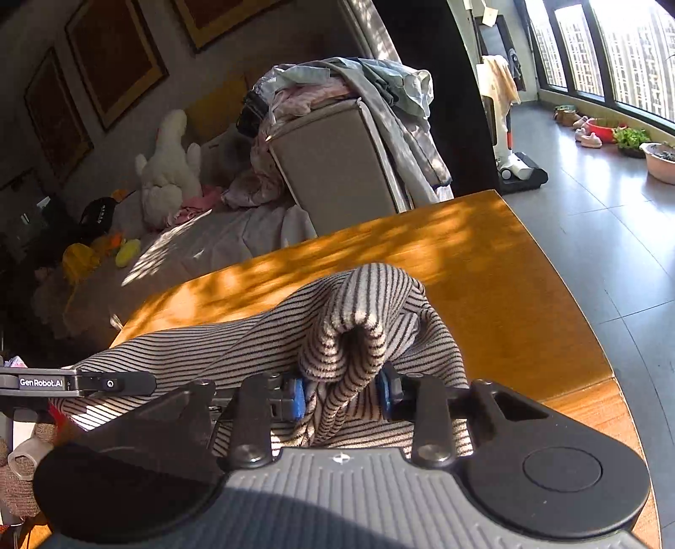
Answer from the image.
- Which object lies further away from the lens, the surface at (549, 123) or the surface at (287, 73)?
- the surface at (549, 123)
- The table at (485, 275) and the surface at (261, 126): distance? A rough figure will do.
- 0.70 meters
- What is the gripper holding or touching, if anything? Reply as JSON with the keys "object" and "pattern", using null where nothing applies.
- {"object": "cloth", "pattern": "striped"}
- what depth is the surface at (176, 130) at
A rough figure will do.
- 1.29 meters
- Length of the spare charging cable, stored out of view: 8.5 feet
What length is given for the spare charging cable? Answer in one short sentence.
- The spare charging cable is listed as 8.5 feet long.
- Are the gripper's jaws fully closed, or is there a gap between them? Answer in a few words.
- Partly open, with a gap
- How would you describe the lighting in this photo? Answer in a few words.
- Bright sunlight with deep shadows
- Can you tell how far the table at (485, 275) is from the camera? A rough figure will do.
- 0.23 meters
